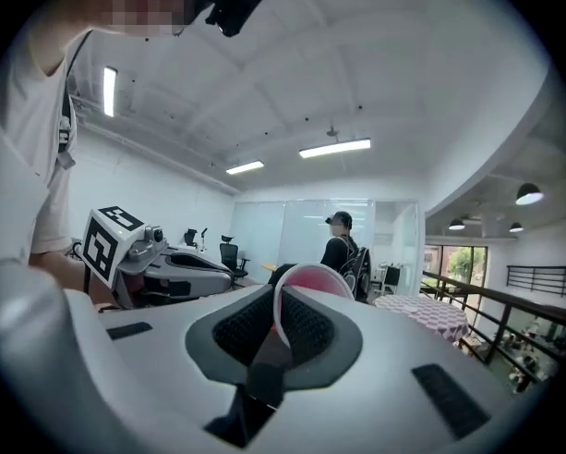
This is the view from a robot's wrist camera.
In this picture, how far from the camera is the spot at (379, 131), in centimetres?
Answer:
Around 205.5 centimetres.
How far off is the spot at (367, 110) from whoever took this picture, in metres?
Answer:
Its depth is about 1.747 metres.
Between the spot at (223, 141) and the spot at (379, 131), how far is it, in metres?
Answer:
About 3.698 metres apart.
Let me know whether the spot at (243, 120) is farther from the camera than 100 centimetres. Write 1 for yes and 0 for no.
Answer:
1
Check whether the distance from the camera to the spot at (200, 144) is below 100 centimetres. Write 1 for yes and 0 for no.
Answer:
0
